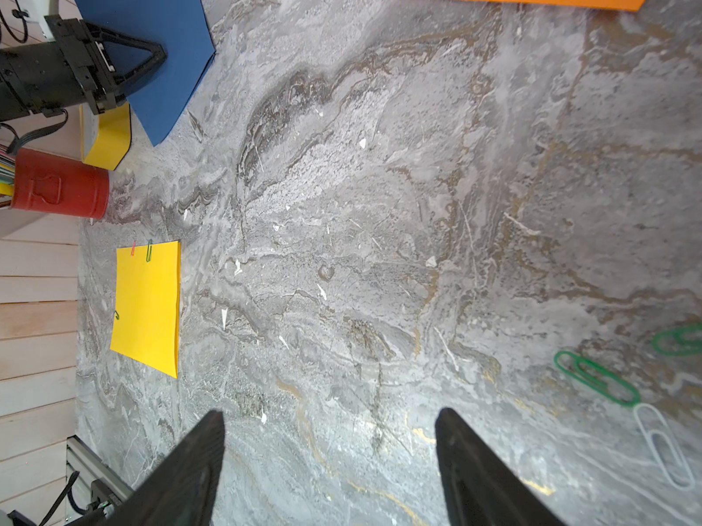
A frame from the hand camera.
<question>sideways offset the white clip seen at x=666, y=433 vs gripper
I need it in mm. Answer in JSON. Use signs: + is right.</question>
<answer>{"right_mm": 125}</answer>
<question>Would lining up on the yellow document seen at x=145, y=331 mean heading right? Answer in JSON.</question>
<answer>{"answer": false}</answer>
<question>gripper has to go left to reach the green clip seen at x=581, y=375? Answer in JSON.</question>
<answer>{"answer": false}</answer>
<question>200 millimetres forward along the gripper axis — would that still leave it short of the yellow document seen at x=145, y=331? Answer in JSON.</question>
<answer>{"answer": true}</answer>
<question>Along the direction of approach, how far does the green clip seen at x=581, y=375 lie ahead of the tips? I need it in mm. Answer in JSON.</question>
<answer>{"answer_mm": 30}</answer>
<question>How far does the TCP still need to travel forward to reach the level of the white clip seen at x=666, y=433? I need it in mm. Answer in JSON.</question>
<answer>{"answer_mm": 10}</answer>
